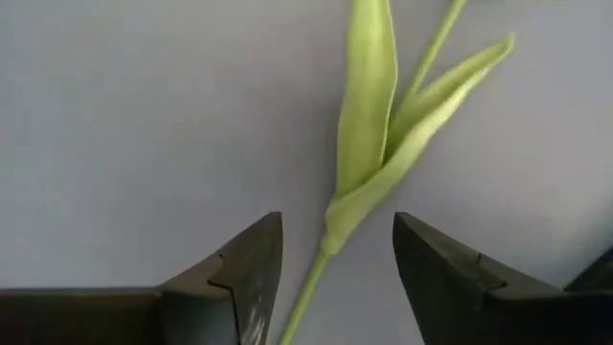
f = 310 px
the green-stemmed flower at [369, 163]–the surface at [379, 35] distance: 5 cm
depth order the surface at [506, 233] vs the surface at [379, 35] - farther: the surface at [506, 233]
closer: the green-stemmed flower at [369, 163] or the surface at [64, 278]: the green-stemmed flower at [369, 163]
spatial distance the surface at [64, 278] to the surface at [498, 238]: 21 cm
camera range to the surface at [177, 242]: 14 cm
